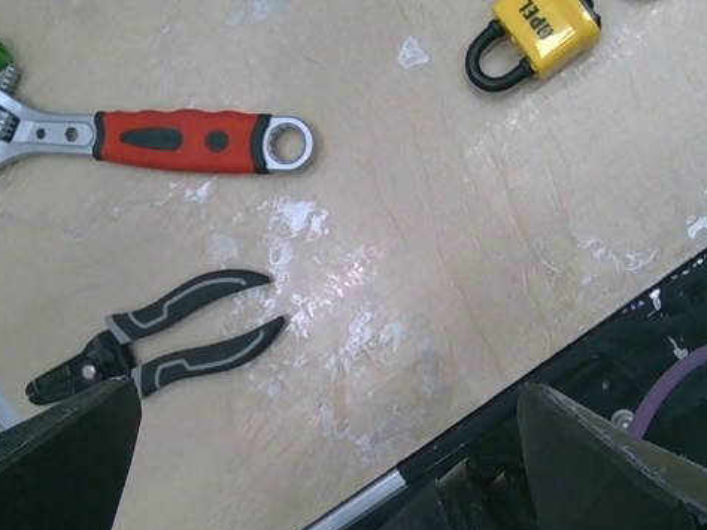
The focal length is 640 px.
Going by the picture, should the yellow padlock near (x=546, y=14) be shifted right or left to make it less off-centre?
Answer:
left
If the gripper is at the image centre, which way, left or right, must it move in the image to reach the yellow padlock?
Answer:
right
